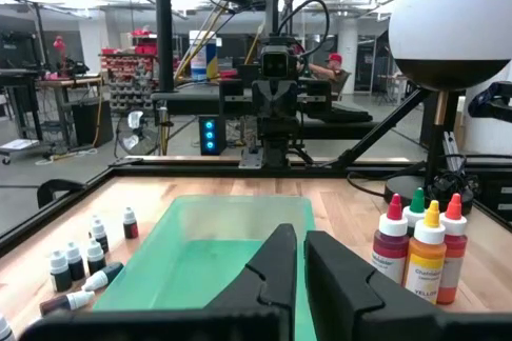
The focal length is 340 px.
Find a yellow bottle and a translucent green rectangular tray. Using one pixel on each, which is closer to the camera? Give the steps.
Yellow bottle: at (422, 268), depth ≈ 34.5 cm
Translucent green rectangular tray: at (208, 236), depth ≈ 52.5 cm
Depths: 34.5 < 52.5
Closer to the camera: yellow bottle
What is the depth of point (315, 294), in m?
0.087
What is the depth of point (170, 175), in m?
0.776
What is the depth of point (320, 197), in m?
0.665
